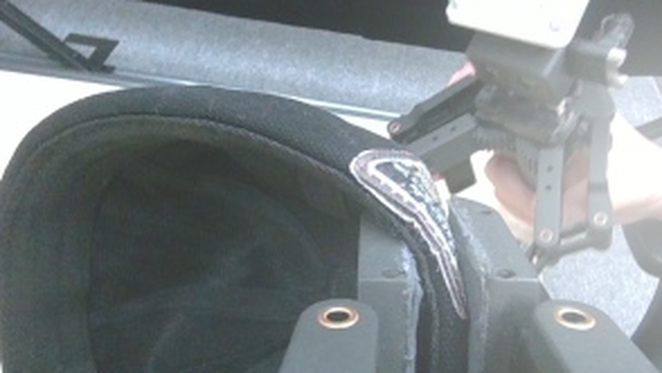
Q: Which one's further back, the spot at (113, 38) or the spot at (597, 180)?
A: spot at (113, 38)
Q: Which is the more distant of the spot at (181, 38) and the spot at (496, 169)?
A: spot at (181, 38)
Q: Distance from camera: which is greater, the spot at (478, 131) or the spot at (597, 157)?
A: spot at (478, 131)
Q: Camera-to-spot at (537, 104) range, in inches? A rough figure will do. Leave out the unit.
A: 9
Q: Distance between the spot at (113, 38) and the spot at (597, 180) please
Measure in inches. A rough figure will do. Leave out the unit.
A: 64
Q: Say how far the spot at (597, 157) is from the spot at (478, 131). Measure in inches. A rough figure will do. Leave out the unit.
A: 2
